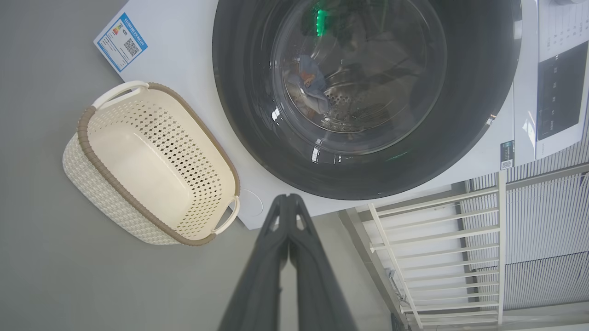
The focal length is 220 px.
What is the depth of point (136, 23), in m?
0.395
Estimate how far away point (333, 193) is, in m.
0.469
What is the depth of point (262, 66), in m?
0.390
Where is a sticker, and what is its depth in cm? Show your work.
Pixel: (121, 44)
Edges: (109, 28), (135, 57)
Span in pixels = √((135 - 109)² + (57 - 28)²) = 39 px
Actual span ≈ 6.9 cm
Distance = focal length × actual span / span in pixels = 220 × 6.9 / 39 = 38.9 cm
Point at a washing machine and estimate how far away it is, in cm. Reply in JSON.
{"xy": [410, 105], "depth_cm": 40.7}
